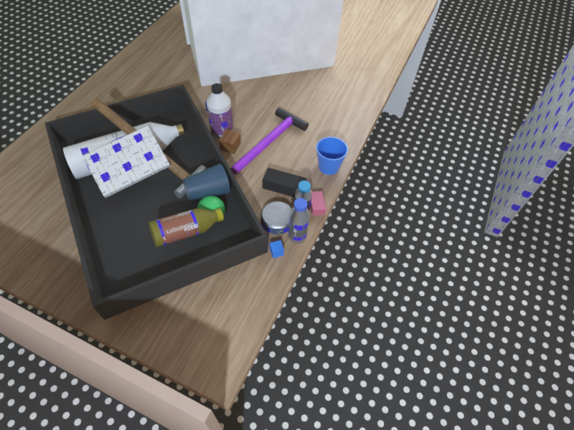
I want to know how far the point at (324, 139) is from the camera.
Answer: about 1.19 m
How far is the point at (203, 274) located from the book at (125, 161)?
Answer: about 0.37 m
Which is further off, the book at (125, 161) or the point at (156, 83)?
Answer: the point at (156, 83)
